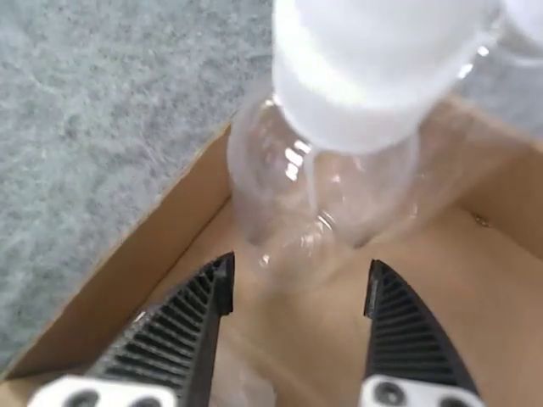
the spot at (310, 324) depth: 17.6 cm
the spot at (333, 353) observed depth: 17.1 cm
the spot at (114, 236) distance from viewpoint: 18.8 cm
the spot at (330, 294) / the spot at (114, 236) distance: 10.9 cm
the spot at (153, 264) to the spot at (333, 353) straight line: 9.0 cm
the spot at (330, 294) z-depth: 18.1 cm
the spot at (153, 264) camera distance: 17.1 cm
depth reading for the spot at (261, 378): 16.6 cm
